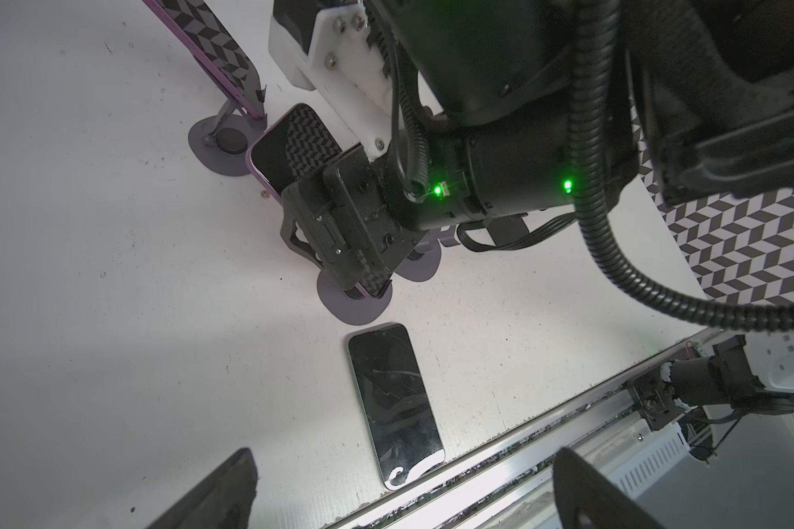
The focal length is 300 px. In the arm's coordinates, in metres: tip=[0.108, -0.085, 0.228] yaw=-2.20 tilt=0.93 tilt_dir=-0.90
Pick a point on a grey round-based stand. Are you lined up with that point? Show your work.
Grey round-based stand: at (352, 310)
Going straight down, the gripper lands at: (314, 436)
Error right in the picture ≈ 0.031 m
Error up in the picture ≈ 0.120 m
Picture right, in the arm's axes = (cos(yaw), sin(yaw)) = (cos(-2.20), sin(-2.20)) = (-0.589, -0.808)
Picture up, in the arm's axes = (-sin(yaw), cos(yaw)) = (0.808, -0.589)
Move = error right * picture right + error up * picture up = 0.031 * (-0.589, -0.808) + 0.120 * (0.808, -0.589) = (0.079, -0.096) m
New position = tip + move = (0.108, -0.085) + (0.079, -0.096) = (0.187, -0.181) m
Distance to move = sqrt(0.079^2 + (-0.096)^2) = 0.124 m
Lined up (within 0.02 m)? 0.124 >= 0.02, so no
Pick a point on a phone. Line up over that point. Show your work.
Phone: at (403, 426)
Going straight down, the gripper lands at: (314, 436)
Error right in the picture ≈ 0.090 m
Error up in the picture ≈ 0.010 m
Picture right, in the arm's axes = (cos(yaw), sin(yaw)) = (cos(-2.20), sin(-2.20)) = (-0.589, -0.808)
Picture up, in the arm's axes = (-sin(yaw), cos(yaw)) = (0.808, -0.589)
Move = error right * picture right + error up * picture up = 0.090 * (-0.589, -0.808) + 0.010 * (0.808, -0.589) = (-0.045, -0.079) m
New position = tip + move = (0.108, -0.085) + (-0.045, -0.079) = (0.063, -0.164) m
Distance to move = sqrt((-0.045)^2 + (-0.079)^2) = 0.091 m
Lined up to begin with (within 0.02 m)? 0.091 >= 0.02, so no
